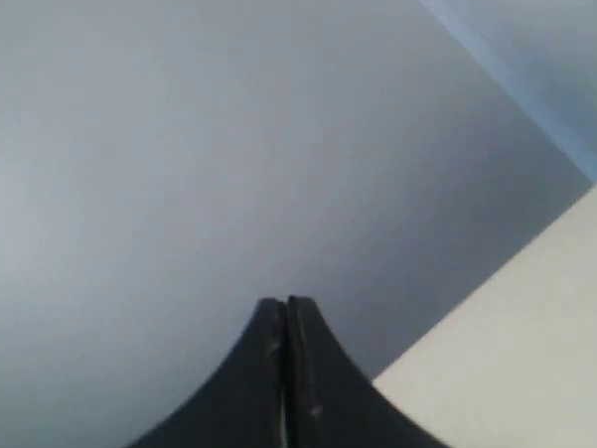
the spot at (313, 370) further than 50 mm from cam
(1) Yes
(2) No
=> (1)
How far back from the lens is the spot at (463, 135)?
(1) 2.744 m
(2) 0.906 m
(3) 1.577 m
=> (2)
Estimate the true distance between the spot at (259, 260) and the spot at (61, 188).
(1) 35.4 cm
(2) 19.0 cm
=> (1)
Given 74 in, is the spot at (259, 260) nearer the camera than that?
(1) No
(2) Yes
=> (2)
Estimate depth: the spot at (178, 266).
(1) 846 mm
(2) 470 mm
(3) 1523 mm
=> (1)
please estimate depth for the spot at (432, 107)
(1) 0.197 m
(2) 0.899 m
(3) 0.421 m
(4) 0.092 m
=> (2)
